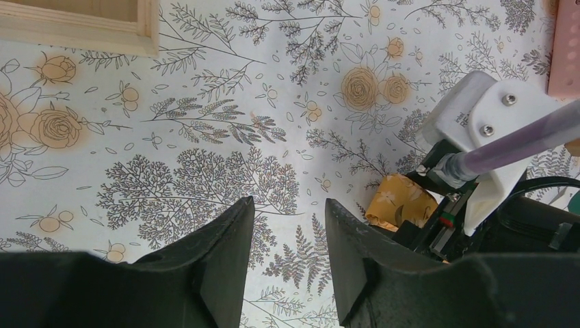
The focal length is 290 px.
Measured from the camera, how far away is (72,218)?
20.7cm

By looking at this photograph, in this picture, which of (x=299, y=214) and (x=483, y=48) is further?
(x=483, y=48)

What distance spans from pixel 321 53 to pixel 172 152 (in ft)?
0.489

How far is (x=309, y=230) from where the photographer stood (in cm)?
27.3

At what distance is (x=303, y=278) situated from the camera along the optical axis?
0.910 ft

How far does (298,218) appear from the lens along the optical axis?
0.268 metres

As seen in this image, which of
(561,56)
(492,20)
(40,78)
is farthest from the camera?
(561,56)

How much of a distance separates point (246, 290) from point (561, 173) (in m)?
0.440

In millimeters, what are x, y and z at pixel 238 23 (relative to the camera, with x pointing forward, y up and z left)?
(229, 113, 42)

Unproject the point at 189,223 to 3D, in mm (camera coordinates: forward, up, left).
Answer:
(236, -45, 82)

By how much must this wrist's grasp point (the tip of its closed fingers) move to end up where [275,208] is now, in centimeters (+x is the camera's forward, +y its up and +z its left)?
(11.0, -1.8, 1.2)

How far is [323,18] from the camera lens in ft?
0.828

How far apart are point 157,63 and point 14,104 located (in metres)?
0.093

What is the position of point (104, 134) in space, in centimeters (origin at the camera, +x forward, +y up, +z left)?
(20.8, 2.3, 13.3)

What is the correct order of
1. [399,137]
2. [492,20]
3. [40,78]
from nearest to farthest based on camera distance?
[40,78], [399,137], [492,20]

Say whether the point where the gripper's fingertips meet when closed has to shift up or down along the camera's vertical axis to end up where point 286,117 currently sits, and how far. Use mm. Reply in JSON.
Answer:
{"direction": "up", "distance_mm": 61}

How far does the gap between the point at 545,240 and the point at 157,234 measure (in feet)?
0.833

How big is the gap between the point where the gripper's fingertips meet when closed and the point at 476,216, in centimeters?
10.8

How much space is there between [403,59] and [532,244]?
0.639ft

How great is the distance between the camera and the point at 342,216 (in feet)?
0.373

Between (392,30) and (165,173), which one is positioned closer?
(165,173)

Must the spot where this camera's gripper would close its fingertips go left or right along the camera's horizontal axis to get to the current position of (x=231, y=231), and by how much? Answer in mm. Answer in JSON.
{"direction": "left", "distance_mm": 18}

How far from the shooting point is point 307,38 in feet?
0.820

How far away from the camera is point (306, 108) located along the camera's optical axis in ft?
0.843

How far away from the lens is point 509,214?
0.570 feet

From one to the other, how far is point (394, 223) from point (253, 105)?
0.156 metres

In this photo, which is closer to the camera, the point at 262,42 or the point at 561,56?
the point at 262,42
